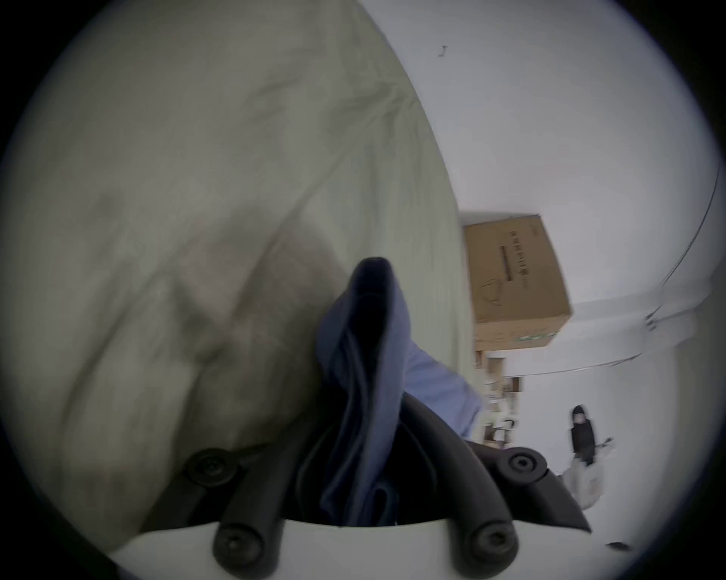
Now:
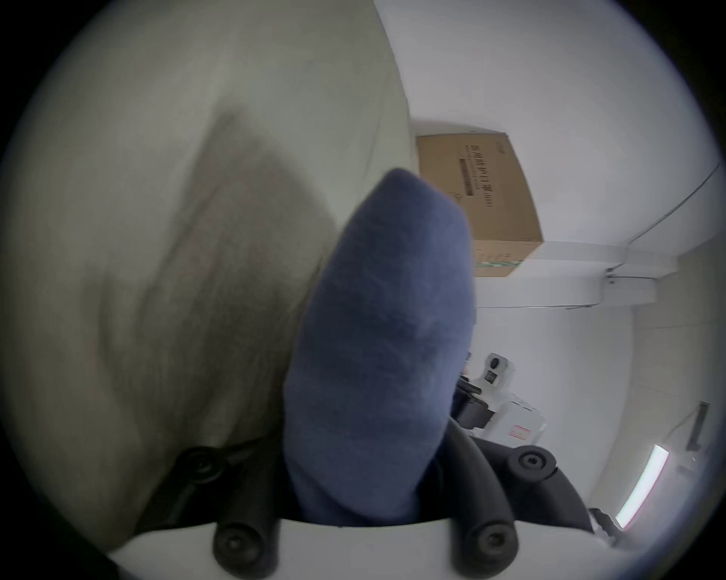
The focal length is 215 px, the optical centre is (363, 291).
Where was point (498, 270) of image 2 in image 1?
[537, 342]
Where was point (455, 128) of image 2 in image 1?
[496, 216]
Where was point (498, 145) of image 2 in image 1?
[532, 228]
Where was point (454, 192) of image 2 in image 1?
[496, 277]
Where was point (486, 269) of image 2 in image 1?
[526, 342]
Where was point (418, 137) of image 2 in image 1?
[465, 227]
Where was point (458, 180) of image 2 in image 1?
[499, 266]
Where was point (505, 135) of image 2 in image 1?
[538, 216]
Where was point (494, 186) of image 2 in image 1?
[530, 268]
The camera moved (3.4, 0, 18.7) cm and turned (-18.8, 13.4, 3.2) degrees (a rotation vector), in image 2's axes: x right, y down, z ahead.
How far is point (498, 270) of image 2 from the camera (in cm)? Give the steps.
Match in image 1: (537, 342)
Lens distortion: too large to triangulate
Depth by eye ≈ 98.9 cm
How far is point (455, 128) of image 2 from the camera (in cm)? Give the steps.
Match in image 1: (496, 216)
Lens distortion: too large to triangulate
Depth by eye ≈ 78.4 cm
